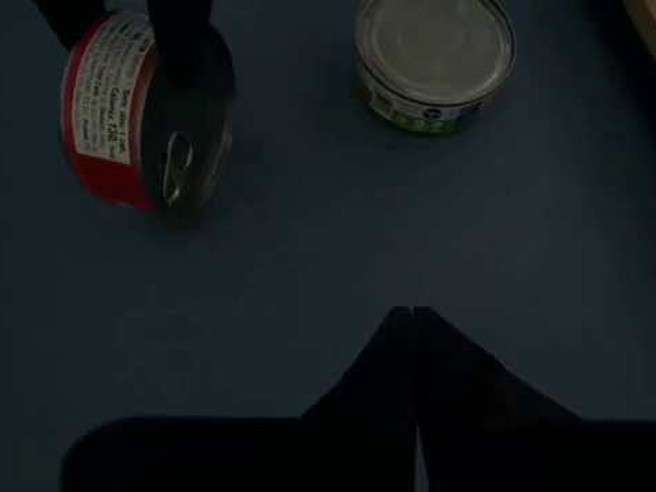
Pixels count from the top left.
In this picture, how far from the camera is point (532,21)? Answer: 0.277 m.
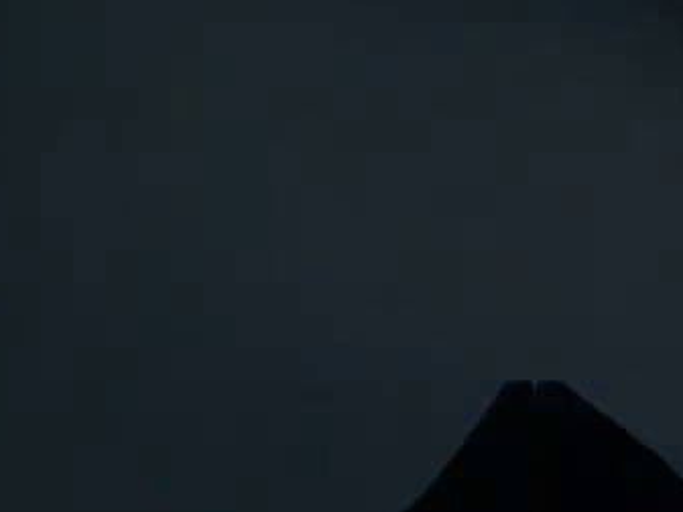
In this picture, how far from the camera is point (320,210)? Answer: 0.162 m.
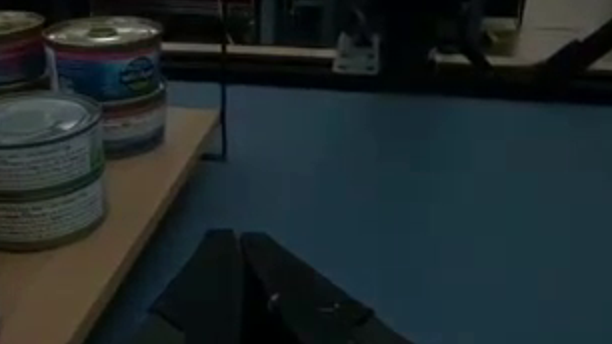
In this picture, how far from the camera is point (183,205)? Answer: 0.476 m.
